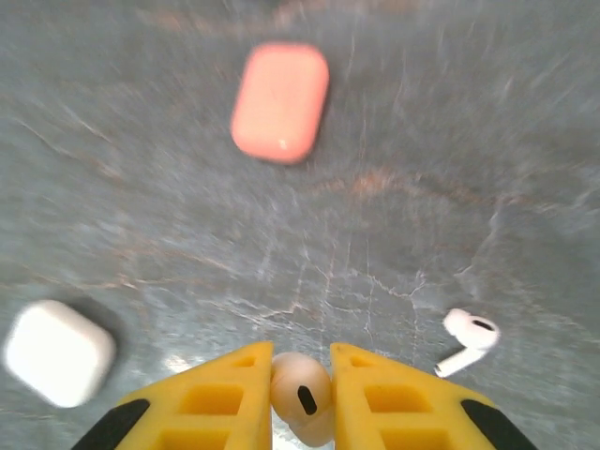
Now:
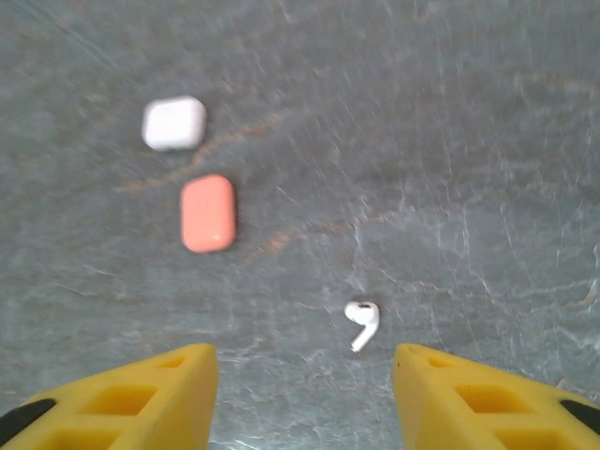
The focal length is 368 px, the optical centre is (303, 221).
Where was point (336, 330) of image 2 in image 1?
[416, 334]
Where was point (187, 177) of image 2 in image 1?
[258, 39]
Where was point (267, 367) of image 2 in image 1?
[299, 345]
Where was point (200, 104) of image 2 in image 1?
out of view
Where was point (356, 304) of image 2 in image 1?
[469, 316]
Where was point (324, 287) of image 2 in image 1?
[419, 271]
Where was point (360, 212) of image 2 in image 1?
[511, 187]
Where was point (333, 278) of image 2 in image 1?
[436, 265]
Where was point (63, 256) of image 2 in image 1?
[37, 84]
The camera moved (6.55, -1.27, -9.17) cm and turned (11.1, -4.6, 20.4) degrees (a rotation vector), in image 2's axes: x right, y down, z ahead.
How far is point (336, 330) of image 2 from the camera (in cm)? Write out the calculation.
In image 1: (416, 334)
Lens distortion: small
Corrected for the turn = (416, 334) rotated by (-11.1, 4.6, -20.4) degrees = (508, 363)
Shift in x = 508 − 336 = 172 px
Pixels from centre = 508 − 303 = 205 px
Depth = (focal length × move right − pixels from centre × move ahead) ÷ shift = (368 × 6.55 − 205 × (-9.17)) ÷ 172 = (2410.4 − (-1879.85)) ÷ 172 = 4290.25 ÷ 172 = 24.9 cm
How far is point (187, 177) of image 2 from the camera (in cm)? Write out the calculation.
In image 1: (258, 39)
Lens distortion: small
Corrected for the turn = (258, 39) rotated by (-11.1, 4.6, -20.4) degrees = (245, 140)
Shift in x = 245 − 187 = 58 px
Pixels from centre = 245 − 303 = -58 px
Depth = (focal length × move right − pixels from centre × move ahead) ÷ shift = (368 × 6.55 − (-58) × (-9.17)) ÷ 58 = (2410.4 − 531.86) ÷ 58 = 1878.54 ÷ 58 = 32.4 cm
